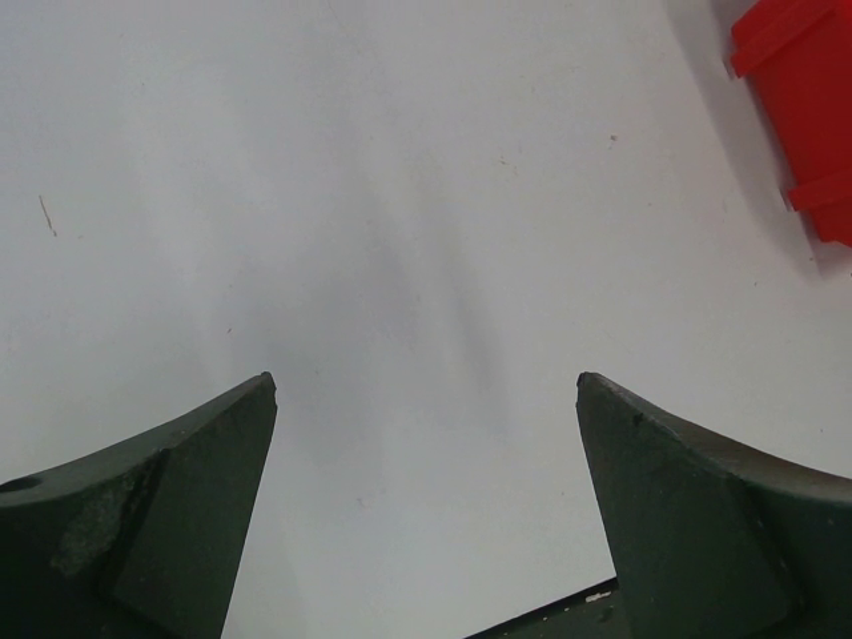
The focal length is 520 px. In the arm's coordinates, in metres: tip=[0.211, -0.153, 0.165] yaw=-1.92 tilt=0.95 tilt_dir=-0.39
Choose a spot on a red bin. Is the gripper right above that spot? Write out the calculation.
Red bin: pixel (794, 43)
Where the gripper would land: (414, 372)
Offset right in the image ≈ 0.207 m
Offset up in the image ≈ 0.177 m
Image right, in the arm's axes = (cos(yaw), sin(yaw)) = (cos(-1.92), sin(-1.92)) = (-0.342, -0.940)
Image up, in the arm's axes = (-sin(yaw), cos(yaw)) = (0.940, -0.342)
Move = offset right × image right + offset up × image up = 0.207 × (-0.342, -0.940) + 0.177 × (0.940, -0.342) = (0.096, -0.255) m
Target = tip + move = (0.211, -0.153) + (0.096, -0.255) = (0.307, -0.408) m
Distance to move = √(0.096² + (-0.255)²) = 0.272 m
Lined up (within 0.02 m)? 0.272 ≥ 0.02, so no
